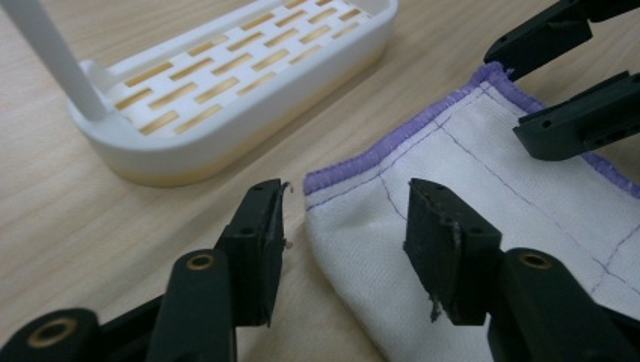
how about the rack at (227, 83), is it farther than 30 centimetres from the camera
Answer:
No.
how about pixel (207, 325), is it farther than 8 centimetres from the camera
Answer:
No.
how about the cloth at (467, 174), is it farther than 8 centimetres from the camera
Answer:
Yes.
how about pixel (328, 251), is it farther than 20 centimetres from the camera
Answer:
No.
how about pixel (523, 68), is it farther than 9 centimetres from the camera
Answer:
Yes.
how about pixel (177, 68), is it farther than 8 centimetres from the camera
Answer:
Yes.
